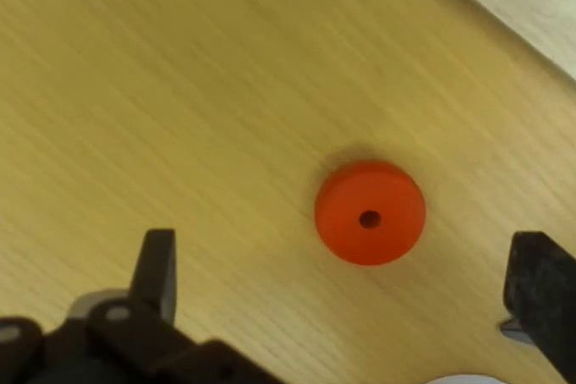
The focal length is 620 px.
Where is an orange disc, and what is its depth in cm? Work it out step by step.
Pixel: (369, 204)
Edges: (315, 213), (425, 213)
Size in the image = 425 − 315 = 110 px
Physical size ≈ 3.7 cm
Distance = focal length × physical size ÷ size in the image = 620 × 3.7 ÷ 110 = 20.9 cm
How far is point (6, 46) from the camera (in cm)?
20.6
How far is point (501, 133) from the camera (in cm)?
20.7
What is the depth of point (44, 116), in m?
0.214
